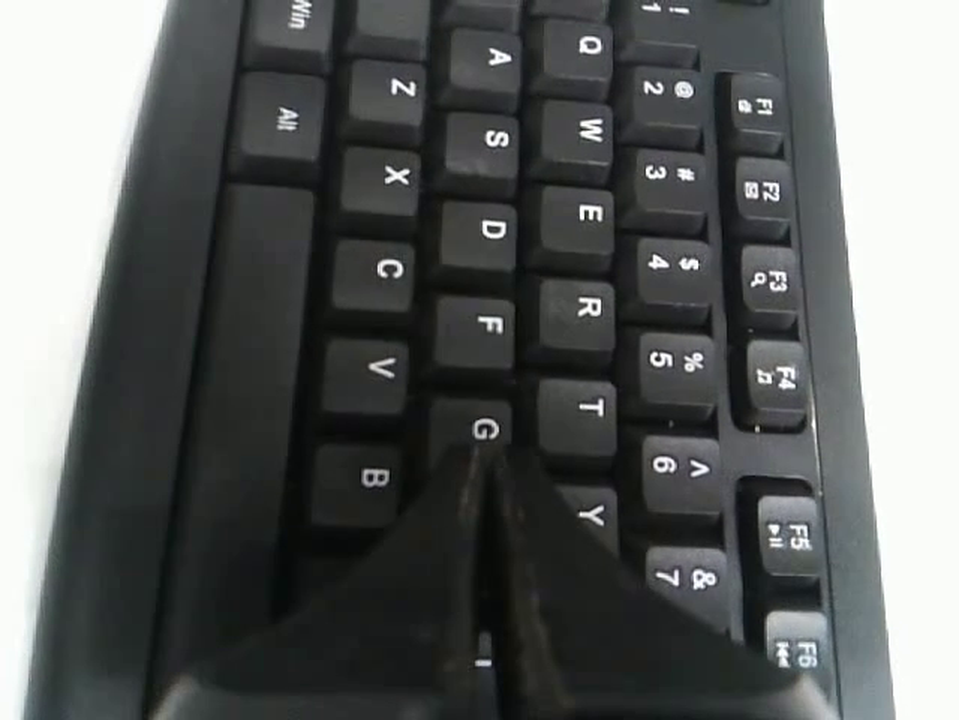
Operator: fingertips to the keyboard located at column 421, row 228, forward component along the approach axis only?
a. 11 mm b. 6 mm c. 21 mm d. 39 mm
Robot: d
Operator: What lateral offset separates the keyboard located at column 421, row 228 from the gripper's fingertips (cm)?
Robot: left by 1.2 cm
